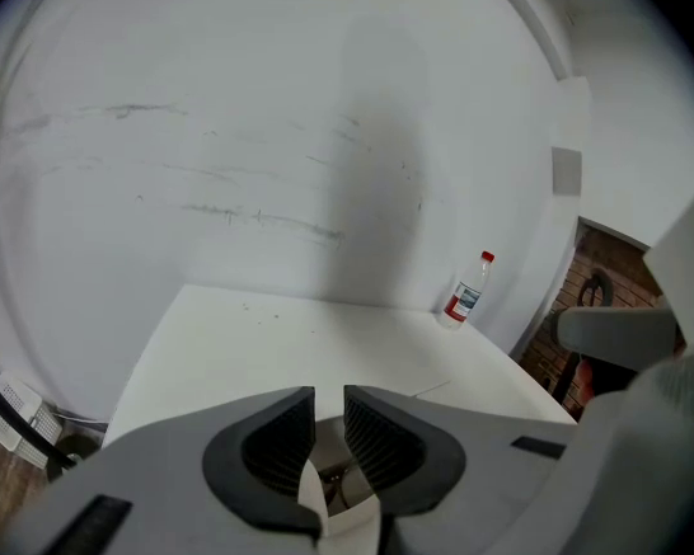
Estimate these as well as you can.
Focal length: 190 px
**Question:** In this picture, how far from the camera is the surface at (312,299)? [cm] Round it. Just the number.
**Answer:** 40

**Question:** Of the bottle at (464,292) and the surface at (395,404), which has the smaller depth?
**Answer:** surface at (395,404)

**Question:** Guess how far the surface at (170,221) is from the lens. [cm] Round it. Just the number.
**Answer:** 24

